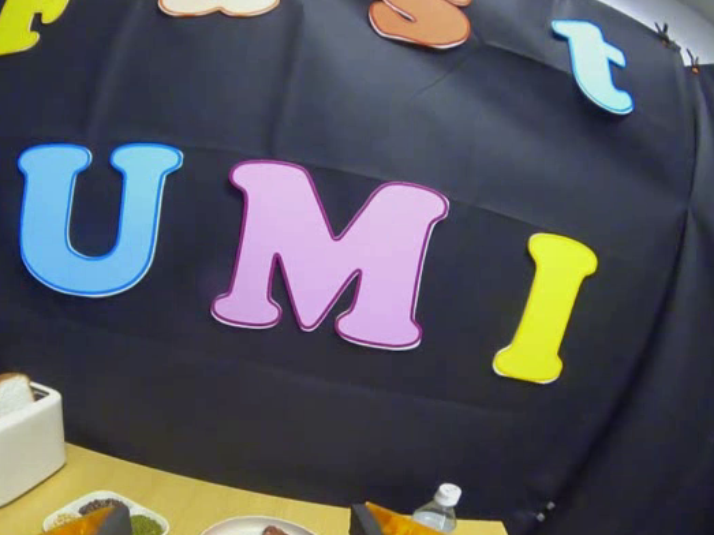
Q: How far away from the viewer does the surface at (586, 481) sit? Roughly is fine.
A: Approximately 0.80 metres.
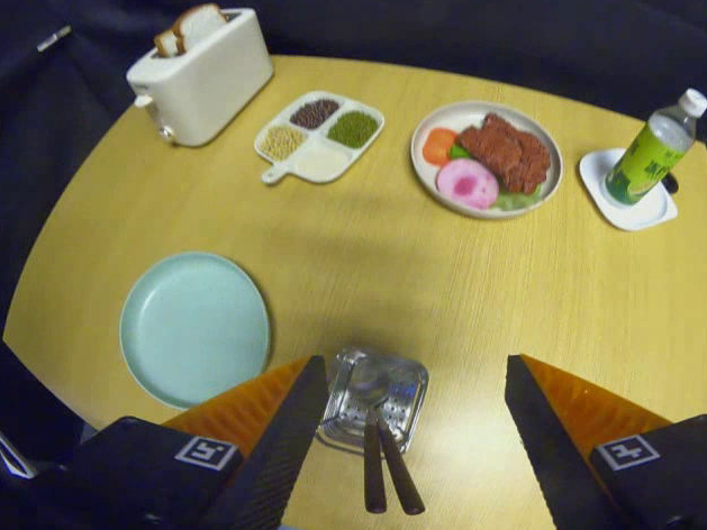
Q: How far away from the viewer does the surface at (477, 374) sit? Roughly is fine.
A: Approximately 0.33 metres.
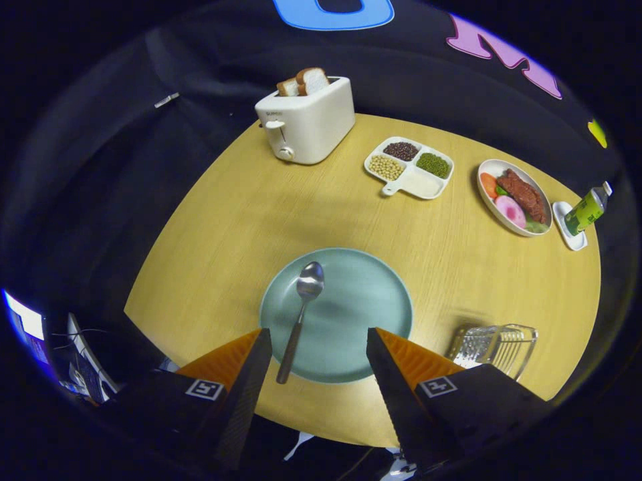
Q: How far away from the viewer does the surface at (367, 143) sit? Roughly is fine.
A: Approximately 0.46 metres.
